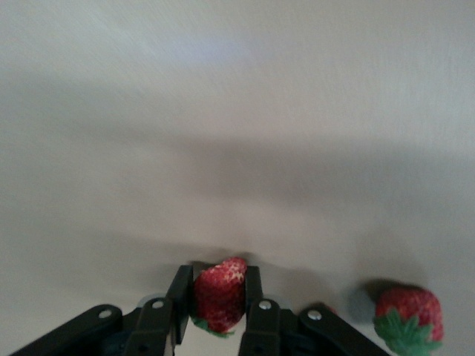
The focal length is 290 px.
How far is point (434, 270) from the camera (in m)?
0.16
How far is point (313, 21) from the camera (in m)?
0.13
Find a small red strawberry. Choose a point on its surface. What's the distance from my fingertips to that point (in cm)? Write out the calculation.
Where the fingertips would meet: at (220, 283), depth ~ 16.4 cm
Small red strawberry: at (220, 303), depth ~ 13.6 cm
Forward = object depth - fingertip depth = 13.6 - 16.4 = -2.8 cm
Right of the fingertips ~ 0.2 cm
Down from the fingertips ~ 0.0 cm
Total distance = sqrt(forward**2 + right**2 + down**2) = sqrt((-2.8)**2 + 0.2**2 + 0.0**2) = 2.8 cm
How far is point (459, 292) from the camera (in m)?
0.16
